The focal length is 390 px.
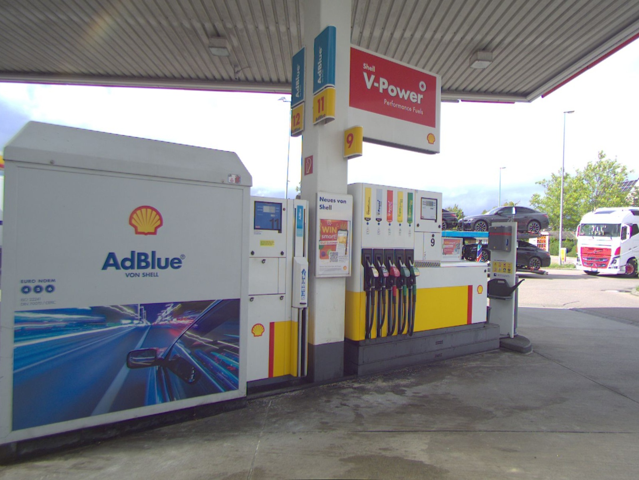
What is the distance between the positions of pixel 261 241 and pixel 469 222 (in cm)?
1870

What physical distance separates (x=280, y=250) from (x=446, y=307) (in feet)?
8.27

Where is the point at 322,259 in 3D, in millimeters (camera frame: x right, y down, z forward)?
(41, 198, 4199)

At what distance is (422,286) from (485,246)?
70.6 inches

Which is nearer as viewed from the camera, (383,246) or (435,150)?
(383,246)

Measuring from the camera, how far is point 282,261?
3982 millimetres

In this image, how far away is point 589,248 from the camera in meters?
22.4

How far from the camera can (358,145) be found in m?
4.16

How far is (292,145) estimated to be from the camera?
4140 mm

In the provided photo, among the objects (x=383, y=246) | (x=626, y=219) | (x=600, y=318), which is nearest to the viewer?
(x=383, y=246)

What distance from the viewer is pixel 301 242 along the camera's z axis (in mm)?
4165

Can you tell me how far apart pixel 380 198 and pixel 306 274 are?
47.3 inches

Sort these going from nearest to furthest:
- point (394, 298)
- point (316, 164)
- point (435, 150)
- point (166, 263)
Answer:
point (166, 263) → point (316, 164) → point (394, 298) → point (435, 150)

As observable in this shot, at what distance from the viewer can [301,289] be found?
14.1ft

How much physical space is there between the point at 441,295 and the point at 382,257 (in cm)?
119

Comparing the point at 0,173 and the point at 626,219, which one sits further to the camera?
the point at 626,219

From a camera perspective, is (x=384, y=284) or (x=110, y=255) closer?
(x=110, y=255)

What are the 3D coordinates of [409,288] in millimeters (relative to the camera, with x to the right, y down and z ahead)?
(1085, 558, 4651)

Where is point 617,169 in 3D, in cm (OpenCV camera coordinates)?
(4232, -966, 5419)

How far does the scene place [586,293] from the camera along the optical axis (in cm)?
1311

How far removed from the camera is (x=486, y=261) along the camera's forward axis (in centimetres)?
629

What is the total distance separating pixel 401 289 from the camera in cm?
460

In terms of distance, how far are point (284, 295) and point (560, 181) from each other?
87410 millimetres
